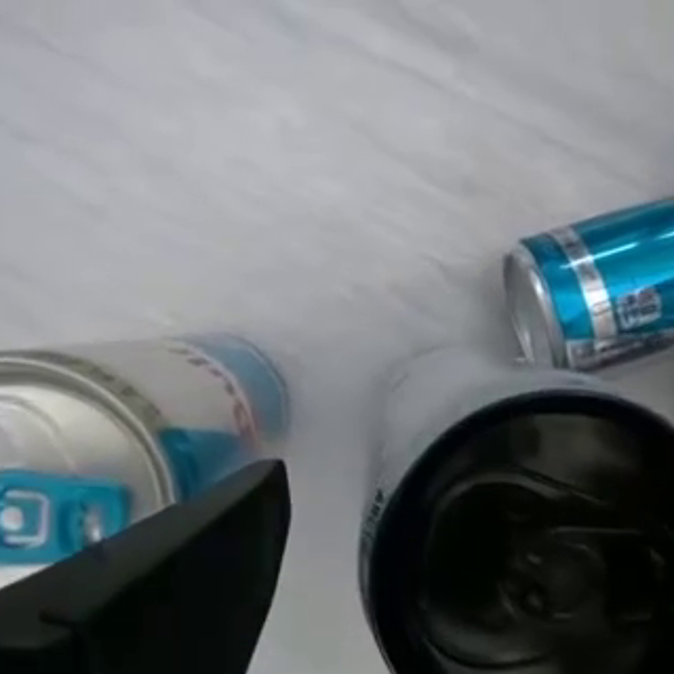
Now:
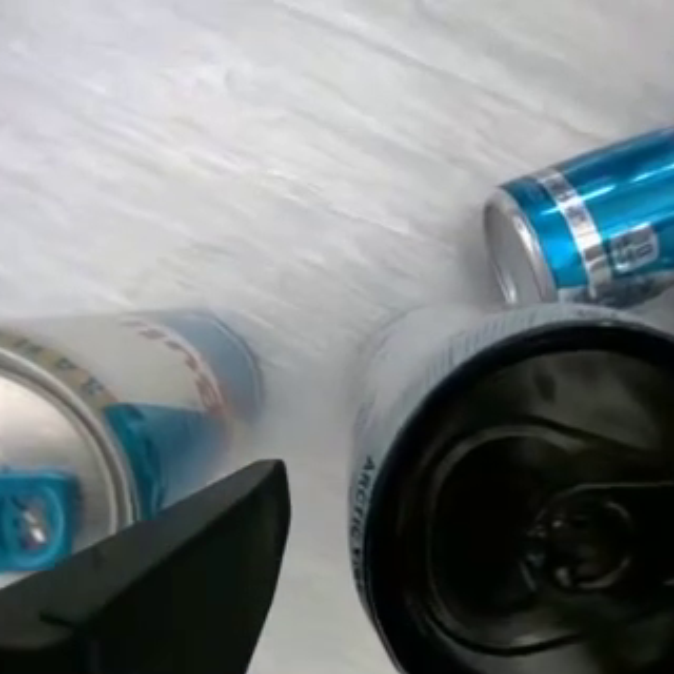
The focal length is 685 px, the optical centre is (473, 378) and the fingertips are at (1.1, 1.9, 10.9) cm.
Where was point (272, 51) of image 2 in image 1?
[328, 94]
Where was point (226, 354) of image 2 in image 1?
[259, 379]
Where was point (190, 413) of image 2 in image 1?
[226, 436]
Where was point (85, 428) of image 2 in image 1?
[141, 446]
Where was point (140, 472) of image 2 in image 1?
[184, 487]
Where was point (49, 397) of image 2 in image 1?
[114, 417]
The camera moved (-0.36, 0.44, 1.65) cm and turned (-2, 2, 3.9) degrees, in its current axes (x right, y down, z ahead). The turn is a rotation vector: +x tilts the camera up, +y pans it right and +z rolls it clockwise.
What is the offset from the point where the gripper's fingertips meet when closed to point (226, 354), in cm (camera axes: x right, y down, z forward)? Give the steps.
Same point in image 1: (259, 379)
Lens distortion: small
Corrected for the turn = (259, 379) rotated by (2, -2, -3.9) degrees = (232, 371)
Shift in y = 371 - 354 = 17 px
Pixels from centre = 371 - 378 = -7 px
Depth = (focal length * move down - pixels from centre * move ahead) / shift = (685 * 0.44 - (-7) * 1.65) / 17 = (301.4 - (-11.55)) / 17 = 312.95 / 17 = 18.4 cm
Right of the camera = (x - centre x) * depth / focal length = (226 - 473) * 18.4 / 685 = -6.6 cm
Down from the camera = (y - centre y) * depth / focal length = (354 - 378) * 18.4 / 685 = -0.6 cm
From the fingertips = (right, down, depth) - fingertips = (-6.6, -0.6, 18.4) - (1.1, 1.9, 10.9) = (-7.7, -2.5, 7.5) cm
Between the fingers? no
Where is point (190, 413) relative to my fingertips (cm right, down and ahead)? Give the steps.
Same point in image 1: (226, 436)
Lens distortion: small
Corrected for the turn = (226, 436) rotated by (2, -2, -3.9) degrees = (203, 430)
Shift in y = 430 - 413 = 17 px
Pixels from centre = 430 - 378 = 52 px
Depth = (focal length * move down - pixels from centre * move ahead) / shift = (685 * 0.44 - 52 * 1.65) / 17 = (301.4 - 85.8) / 17 = 215.6 / 17 = 12.7 cm
Right of the camera = (x - centre x) * depth / focal length = (190 - 473) * 12.7 / 685 = -5.2 cm
Down from the camera = (y - centre y) * depth / focal length = (413 - 378) * 12.7 / 685 = 0.6 cm
From the fingertips = (right, down, depth) - fingertips = (-5.2, 0.6, 12.7) - (1.1, 1.9, 10.9) = (-6.3, -1.3, 1.8) cm
Between the fingers? no
